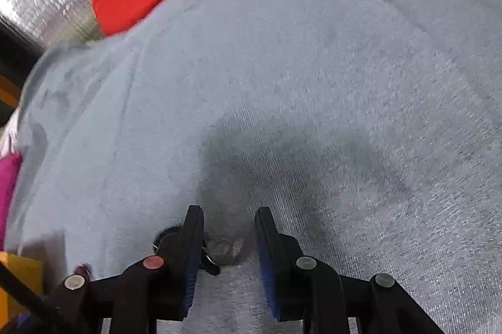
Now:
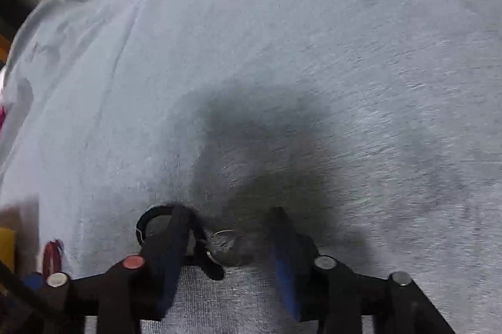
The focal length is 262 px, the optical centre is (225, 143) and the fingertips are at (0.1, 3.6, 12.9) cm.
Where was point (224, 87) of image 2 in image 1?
[216, 125]
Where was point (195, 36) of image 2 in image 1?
[190, 78]
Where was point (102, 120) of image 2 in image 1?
[117, 159]
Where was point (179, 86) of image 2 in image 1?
[180, 127]
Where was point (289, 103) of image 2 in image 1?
[268, 135]
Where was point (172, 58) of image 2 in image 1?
[172, 102]
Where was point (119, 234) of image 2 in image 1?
[140, 253]
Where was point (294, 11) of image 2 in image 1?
[269, 52]
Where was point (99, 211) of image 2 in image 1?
[121, 236]
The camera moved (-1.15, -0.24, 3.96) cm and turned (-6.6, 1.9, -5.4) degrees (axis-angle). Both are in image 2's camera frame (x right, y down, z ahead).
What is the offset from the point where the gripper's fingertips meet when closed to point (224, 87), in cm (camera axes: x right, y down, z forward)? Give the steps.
Match in image 1: (216, 125)
Lens distortion: small
With the camera's turn undone = (216, 125) rotated by (6.6, -1.9, 5.4) degrees = (210, 93)
Parallax in x = 210 - 224 = -14 px
Pixels from centre = 210 - 225 = -15 px
Depth = (focal length * move right - pixels from centre * move ahead) / parallax = (262 * (-1.15) - (-15) * 3.96) / (-14) = (-301.3 - (-59.4)) / (-14) = -241.9 / (-14) = 17.3 cm
Right of the camera = (x - centre x) * depth / focal length = (224 - 225) * 17.3 / 262 = -0.1 cm
Down from the camera = (y - centre y) * depth / focal length = (87 - 143) * 17.3 / 262 = -3.7 cm
Offset = (right, down, depth) - fingertips = (-0.1, -3.7, 17.3) - (0.1, 3.6, 12.9) = (-0.2, -7.3, 4.4) cm
Between the fingers? no
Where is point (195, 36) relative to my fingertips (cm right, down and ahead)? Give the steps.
Match in image 1: (190, 78)
Lens distortion: small
With the camera's turn undone = (190, 78) rotated by (6.6, -1.9, 5.4) degrees = (188, 41)
Parallax in x = 188 - 195 = -7 px, too small to triangulate
Depth ~ 22.2 cm
Right of the camera ~ -2.7 cm
Down from the camera ~ -9.7 cm
Offset = (right, down, depth) - fingertips = (-2.7, -9.7, 22.2) - (0.1, 3.6, 12.9) = (-2.8, -13.3, 9.3) cm
Between the fingers? no
